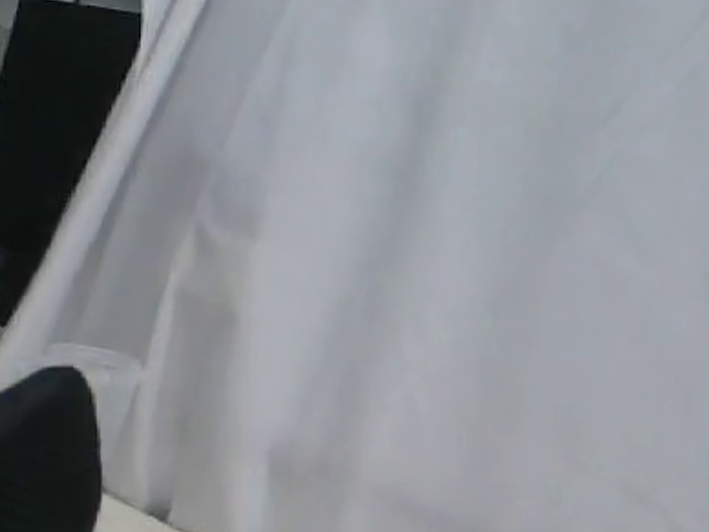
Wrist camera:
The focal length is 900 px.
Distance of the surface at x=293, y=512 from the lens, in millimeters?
929mm

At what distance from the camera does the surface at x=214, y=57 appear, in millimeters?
1029mm

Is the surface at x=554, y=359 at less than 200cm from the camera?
Yes

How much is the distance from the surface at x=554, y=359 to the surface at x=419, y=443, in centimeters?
15.6cm

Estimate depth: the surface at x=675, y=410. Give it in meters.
0.767m

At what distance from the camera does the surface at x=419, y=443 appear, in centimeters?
87.6cm

